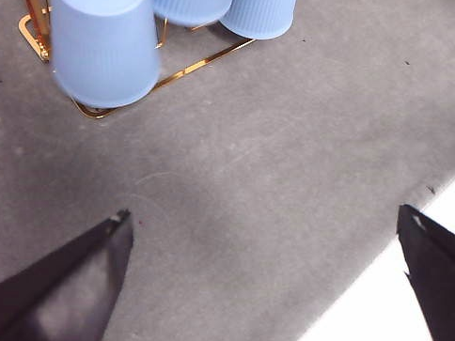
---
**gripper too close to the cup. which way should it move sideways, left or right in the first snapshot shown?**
right

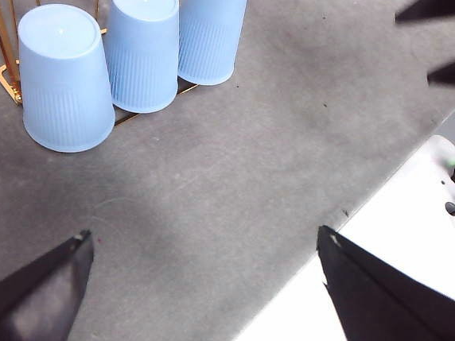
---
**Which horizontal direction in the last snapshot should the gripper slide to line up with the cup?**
left

